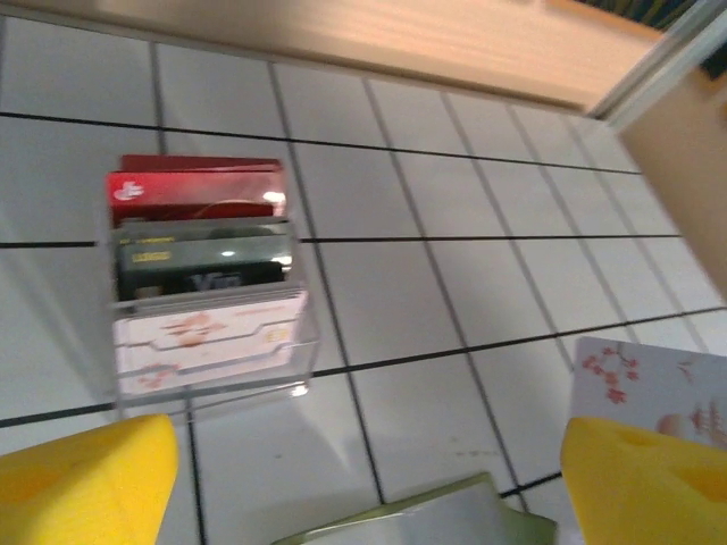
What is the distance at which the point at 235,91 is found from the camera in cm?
38.1

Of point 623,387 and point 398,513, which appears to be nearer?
point 623,387

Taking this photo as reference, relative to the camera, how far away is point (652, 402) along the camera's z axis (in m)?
0.162

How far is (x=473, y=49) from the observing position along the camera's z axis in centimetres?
51.8

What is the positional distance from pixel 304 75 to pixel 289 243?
0.800 feet

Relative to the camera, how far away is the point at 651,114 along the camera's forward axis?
25.19 inches

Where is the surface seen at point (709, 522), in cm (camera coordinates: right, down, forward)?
(4.4, 3.2, 5.7)

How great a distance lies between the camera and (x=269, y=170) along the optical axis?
9.81 inches

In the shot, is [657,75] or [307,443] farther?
[657,75]

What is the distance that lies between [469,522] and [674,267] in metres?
0.421

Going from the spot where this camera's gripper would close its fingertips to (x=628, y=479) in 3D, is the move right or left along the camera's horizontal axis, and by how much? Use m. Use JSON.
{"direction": "right", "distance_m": 0.042}

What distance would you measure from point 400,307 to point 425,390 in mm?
63

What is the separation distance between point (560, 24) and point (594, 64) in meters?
0.109

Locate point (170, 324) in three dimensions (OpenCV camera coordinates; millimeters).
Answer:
(-91, 23, 213)

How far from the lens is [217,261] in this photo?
0.236 meters

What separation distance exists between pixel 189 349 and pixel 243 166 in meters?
0.100

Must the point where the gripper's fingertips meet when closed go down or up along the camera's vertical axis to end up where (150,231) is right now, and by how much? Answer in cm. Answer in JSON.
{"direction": "up", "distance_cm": 5.5}

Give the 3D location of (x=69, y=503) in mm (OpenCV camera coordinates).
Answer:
(-40, 32, 62)

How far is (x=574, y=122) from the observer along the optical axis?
602 mm

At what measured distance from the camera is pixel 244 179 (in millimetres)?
243

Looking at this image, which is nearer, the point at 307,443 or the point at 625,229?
the point at 307,443

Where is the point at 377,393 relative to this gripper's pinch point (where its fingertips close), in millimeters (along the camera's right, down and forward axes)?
(9, 44, 202)

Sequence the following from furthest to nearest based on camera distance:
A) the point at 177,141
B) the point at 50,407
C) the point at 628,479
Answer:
the point at 177,141, the point at 50,407, the point at 628,479

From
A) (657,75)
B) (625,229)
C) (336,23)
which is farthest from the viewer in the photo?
(657,75)

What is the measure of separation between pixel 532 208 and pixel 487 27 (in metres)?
0.212

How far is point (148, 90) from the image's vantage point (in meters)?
0.344

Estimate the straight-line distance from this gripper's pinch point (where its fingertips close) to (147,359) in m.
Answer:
0.166
